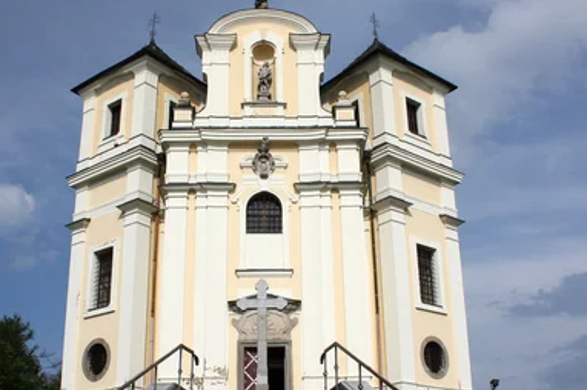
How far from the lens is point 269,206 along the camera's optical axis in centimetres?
2172

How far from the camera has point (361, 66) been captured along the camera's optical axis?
83.0ft

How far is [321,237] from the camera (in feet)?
69.1

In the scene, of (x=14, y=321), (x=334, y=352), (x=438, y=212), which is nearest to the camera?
(x=334, y=352)

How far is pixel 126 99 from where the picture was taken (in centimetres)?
2435

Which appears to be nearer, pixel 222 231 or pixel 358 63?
pixel 222 231

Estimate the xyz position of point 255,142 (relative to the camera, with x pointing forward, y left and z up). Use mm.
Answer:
(22183, 1086, 1526)

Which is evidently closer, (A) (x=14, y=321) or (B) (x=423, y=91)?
(B) (x=423, y=91)

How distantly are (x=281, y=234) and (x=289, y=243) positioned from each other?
0.35 metres

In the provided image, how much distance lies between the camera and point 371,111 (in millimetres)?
24525

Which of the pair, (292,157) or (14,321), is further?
(14,321)

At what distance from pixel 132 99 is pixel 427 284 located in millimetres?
10748

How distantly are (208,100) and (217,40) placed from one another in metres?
2.09

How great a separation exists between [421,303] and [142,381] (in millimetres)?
8065

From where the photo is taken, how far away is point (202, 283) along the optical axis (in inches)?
801

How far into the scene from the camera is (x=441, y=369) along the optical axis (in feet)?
71.2

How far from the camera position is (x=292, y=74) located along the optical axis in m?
23.7

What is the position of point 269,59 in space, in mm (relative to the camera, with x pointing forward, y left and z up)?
(24399, 756, 4289)

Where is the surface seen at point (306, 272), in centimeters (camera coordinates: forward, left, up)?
(2066, -35, -209)

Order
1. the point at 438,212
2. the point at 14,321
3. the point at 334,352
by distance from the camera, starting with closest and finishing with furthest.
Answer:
the point at 334,352 → the point at 438,212 → the point at 14,321

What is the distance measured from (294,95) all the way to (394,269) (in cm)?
608

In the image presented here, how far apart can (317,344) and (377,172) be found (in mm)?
6105

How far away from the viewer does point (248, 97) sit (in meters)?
23.3
